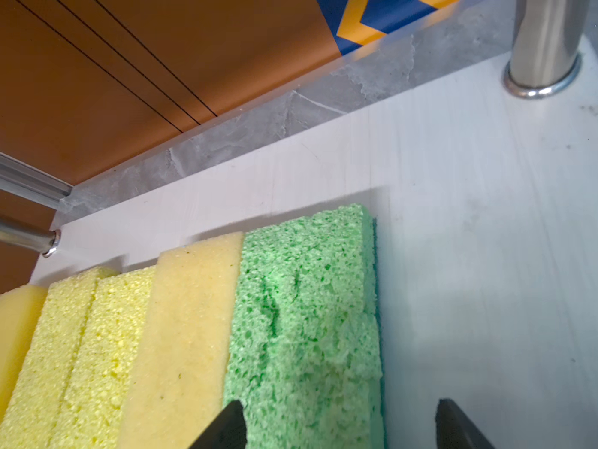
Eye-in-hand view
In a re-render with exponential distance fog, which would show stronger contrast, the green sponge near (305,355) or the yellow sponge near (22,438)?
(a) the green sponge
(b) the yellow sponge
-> (a)
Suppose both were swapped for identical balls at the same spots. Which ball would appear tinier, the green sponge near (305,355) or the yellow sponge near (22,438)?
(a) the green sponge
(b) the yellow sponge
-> (b)
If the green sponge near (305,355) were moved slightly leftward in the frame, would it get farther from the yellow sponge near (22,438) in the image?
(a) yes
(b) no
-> (b)
